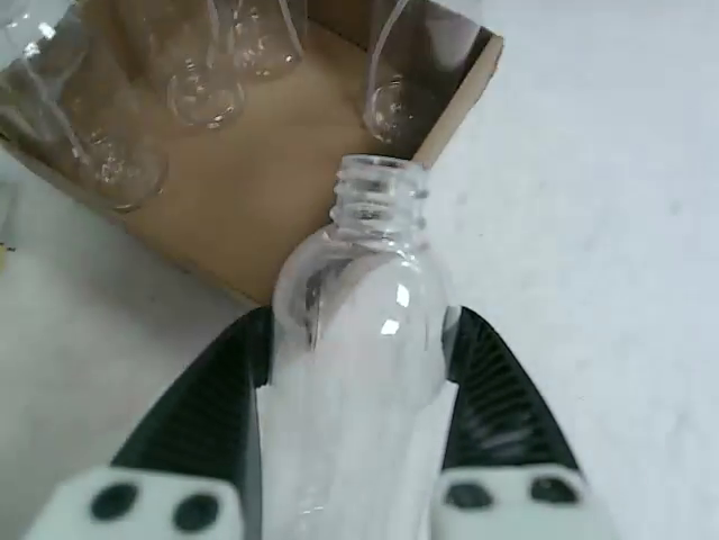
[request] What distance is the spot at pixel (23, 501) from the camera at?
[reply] 19.5 cm
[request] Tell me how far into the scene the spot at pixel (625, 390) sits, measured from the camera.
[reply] 24.2 cm
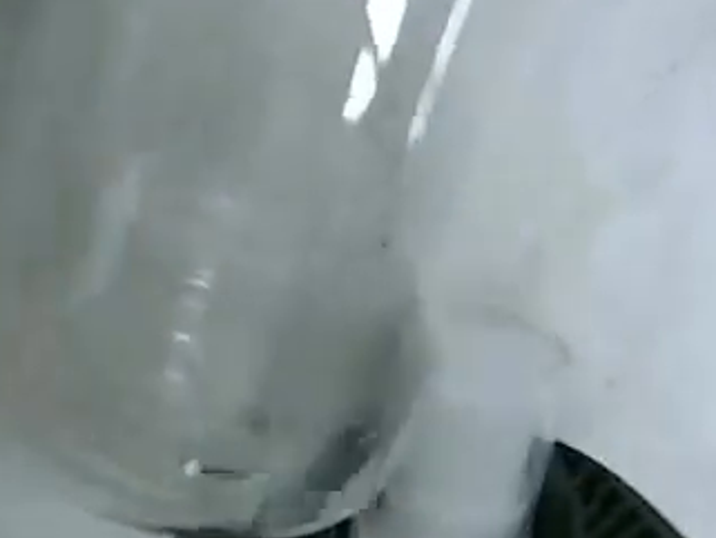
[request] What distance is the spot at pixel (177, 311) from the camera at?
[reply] 12.9 cm
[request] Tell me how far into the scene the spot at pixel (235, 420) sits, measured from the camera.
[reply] 13.3 cm
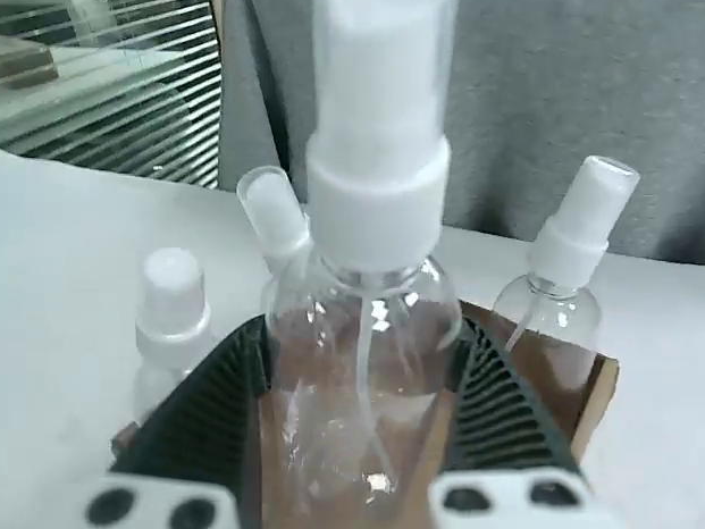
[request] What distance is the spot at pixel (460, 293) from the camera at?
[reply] 37.6 cm
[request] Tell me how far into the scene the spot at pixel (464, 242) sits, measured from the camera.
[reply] 42.8 cm
